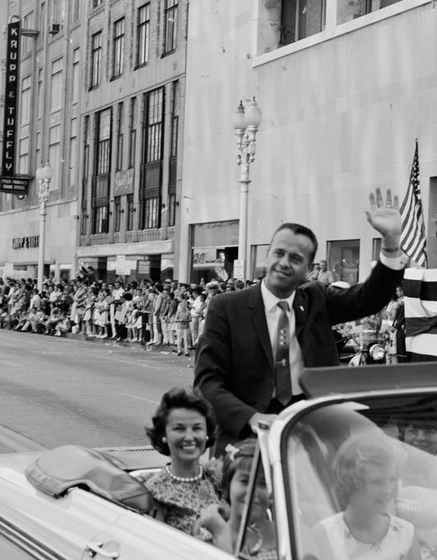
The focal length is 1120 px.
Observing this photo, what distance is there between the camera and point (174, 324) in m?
31.7

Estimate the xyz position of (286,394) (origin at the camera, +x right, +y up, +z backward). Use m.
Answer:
(0.29, -0.49, -4.76)

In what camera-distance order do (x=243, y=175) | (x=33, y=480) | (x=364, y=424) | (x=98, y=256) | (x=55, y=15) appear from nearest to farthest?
(x=364, y=424) < (x=33, y=480) < (x=243, y=175) < (x=98, y=256) < (x=55, y=15)

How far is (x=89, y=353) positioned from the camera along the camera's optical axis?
29250 mm

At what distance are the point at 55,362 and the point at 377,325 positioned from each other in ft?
24.5

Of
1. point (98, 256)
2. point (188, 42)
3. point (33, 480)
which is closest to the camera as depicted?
point (33, 480)

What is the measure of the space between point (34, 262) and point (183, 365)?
43.9m

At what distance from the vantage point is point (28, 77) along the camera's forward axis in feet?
231

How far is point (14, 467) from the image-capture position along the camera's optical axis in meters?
4.92

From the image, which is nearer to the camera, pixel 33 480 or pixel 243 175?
pixel 33 480

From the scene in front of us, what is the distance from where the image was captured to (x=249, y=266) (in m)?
35.4

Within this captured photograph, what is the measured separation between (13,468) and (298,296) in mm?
1445

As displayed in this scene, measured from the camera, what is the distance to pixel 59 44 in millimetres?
65123

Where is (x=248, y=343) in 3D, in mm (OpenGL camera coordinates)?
(127, -270, -4781)

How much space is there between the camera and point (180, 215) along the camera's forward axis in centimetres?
4195

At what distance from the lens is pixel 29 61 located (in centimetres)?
7044

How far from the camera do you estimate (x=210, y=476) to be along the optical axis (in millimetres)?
4585

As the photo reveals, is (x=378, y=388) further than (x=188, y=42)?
No

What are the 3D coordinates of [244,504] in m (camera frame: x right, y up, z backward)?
(0.07, -0.61, -3.02)

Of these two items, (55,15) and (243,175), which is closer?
(243,175)

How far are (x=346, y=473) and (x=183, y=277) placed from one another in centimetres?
3891

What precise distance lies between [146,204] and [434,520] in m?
46.5

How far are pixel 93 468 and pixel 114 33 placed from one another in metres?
52.6
